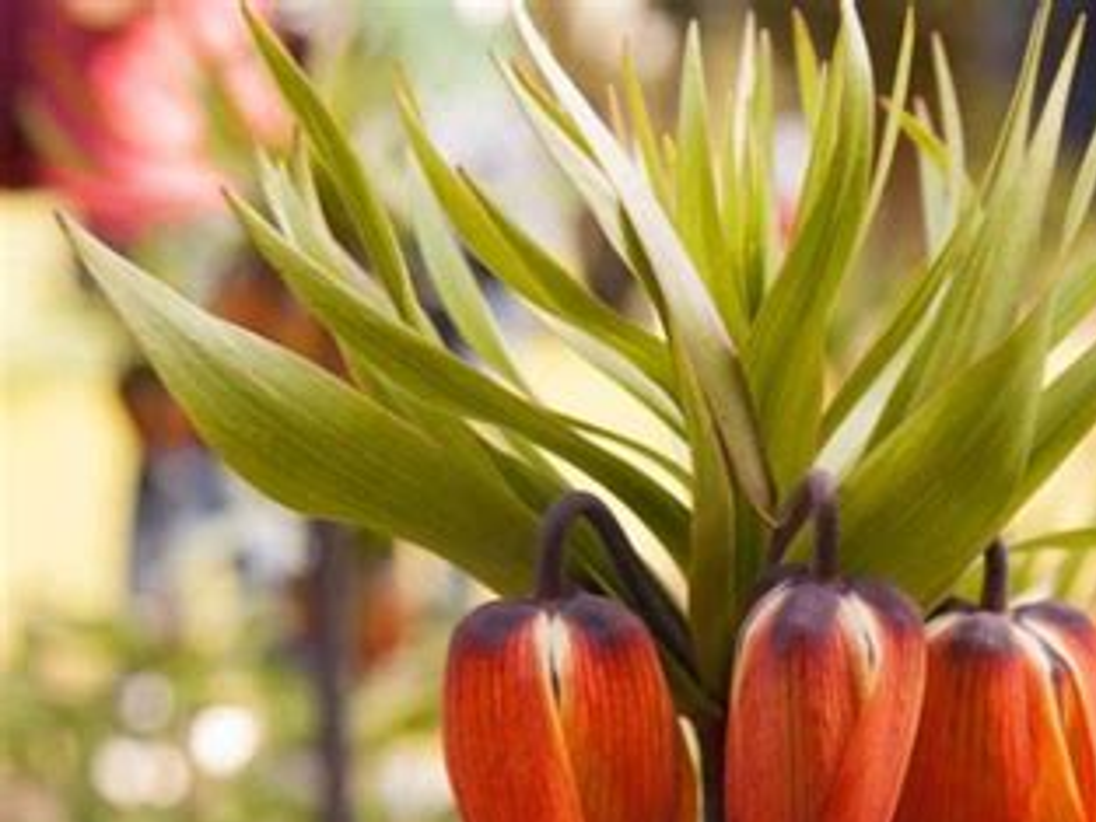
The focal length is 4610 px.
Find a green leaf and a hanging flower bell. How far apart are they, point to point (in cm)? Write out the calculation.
Green leaf: at (316, 431), depth ≈ 62.3 cm
Hanging flower bell: at (572, 778), depth ≈ 61.9 cm
Offset across the image ≈ 5.8 cm
Depth offset = 62.3 - 61.9 = 0.4 cm
Straight-line distance = √(offset across the image² + depth offset²) = √(5.8² + 0.4²) = 5.8 cm
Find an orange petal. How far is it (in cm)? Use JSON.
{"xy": [621, 781], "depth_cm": 62.2}
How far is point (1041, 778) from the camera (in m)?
0.639
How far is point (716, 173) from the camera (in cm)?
68.6
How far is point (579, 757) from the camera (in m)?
0.621
